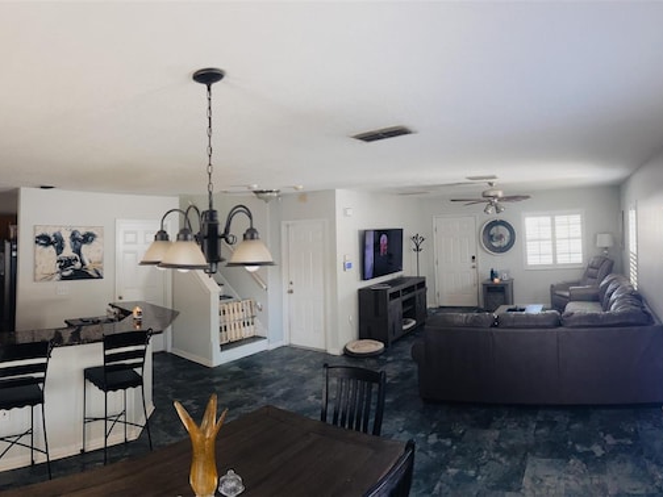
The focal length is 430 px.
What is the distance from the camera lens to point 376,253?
7.21 m

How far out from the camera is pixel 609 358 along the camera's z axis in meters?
4.01

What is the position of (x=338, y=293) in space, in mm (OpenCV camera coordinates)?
(108, 669, 6351)

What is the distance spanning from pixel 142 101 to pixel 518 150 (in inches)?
119

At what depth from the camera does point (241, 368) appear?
228 inches

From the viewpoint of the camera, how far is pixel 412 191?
743 cm

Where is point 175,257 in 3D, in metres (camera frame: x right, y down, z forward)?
(-0.74, 0.04, 2.06)

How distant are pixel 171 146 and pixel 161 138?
0.24 meters

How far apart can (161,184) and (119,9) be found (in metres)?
4.21

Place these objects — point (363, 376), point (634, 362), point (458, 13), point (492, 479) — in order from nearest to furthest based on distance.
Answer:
point (458, 13) < point (363, 376) < point (492, 479) < point (634, 362)

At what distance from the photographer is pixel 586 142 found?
3510 millimetres

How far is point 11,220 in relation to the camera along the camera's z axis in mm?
6148

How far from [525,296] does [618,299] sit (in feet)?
14.0

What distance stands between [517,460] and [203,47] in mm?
3392

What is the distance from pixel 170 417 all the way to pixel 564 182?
649 centimetres

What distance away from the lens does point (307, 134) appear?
2.93 m

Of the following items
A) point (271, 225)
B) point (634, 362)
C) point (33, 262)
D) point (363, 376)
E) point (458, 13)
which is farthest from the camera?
point (271, 225)

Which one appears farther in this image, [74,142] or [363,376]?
[74,142]

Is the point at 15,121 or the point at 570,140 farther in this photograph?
the point at 570,140

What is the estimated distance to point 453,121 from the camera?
269 centimetres

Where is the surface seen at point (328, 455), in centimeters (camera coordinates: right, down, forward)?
(-1, 92, 192)

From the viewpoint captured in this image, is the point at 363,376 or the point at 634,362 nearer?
the point at 363,376

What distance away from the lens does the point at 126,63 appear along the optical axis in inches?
67.8
